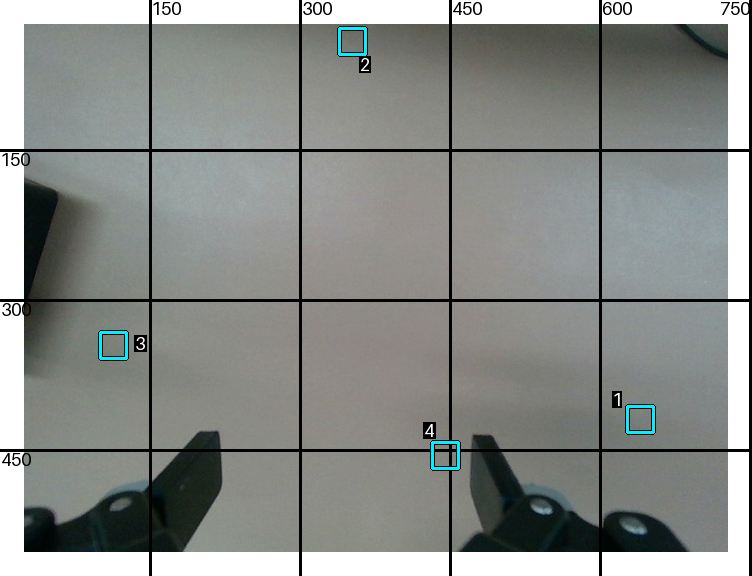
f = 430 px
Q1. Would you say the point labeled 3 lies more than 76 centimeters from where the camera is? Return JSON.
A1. {"value": false}

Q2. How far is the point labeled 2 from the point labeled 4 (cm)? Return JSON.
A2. {"value_cm": 54.6}

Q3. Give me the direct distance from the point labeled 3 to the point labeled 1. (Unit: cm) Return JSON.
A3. {"value_cm": 70.5}

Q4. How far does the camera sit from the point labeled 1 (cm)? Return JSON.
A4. {"value_cm": 55.8}

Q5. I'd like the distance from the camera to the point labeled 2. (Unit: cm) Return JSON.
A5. {"value_cm": 52.7}

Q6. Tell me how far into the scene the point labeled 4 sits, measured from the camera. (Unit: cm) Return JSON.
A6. {"value_cm": 56.4}

